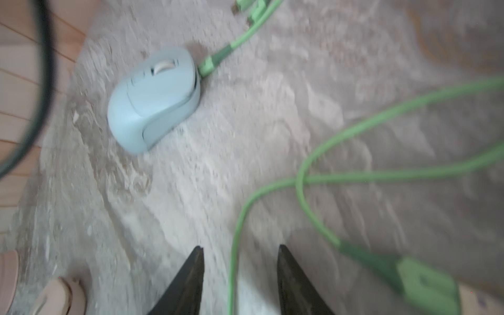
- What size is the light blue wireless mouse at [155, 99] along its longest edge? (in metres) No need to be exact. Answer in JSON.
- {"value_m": 0.09}
